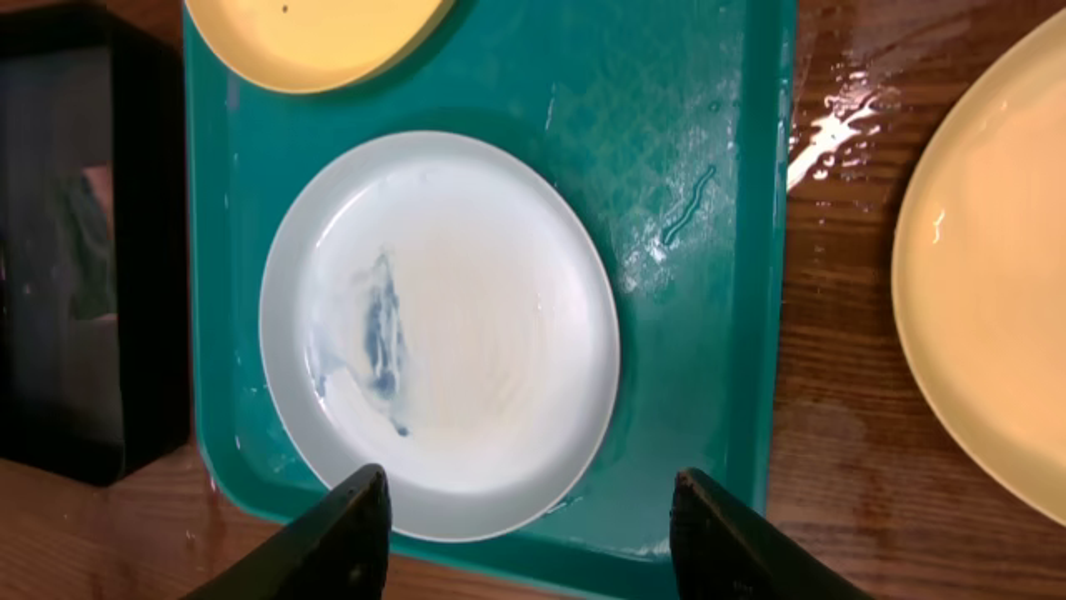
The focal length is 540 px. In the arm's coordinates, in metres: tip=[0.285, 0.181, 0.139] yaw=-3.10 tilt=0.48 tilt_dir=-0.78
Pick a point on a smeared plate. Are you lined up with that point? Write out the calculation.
Smeared plate: at (438, 319)
Where the gripper would land: (642, 355)
Offset right in the image ≈ -0.096 m
Offset up in the image ≈ 0.011 m
Image right, in the arm's axes = (cos(yaw), sin(yaw)) = (cos(-3.10), sin(-3.10)) = (-0.999, -0.042)
Image up, in the arm's axes = (-sin(yaw), cos(yaw)) = (0.042, -0.999)
Move = offset right × image right + offset up × image up = -0.096 × (-0.999, -0.042) + 0.011 × (0.042, -0.999) = (0.096, -0.007) m
New position = tip + move = (0.285, 0.181) + (0.096, -0.007) = (0.381, 0.174) m
Distance to move = √(0.096² + (-0.007)²) = 0.096 m
Lined up (within 0.02 m)? 0.096 ≥ 0.02, so no
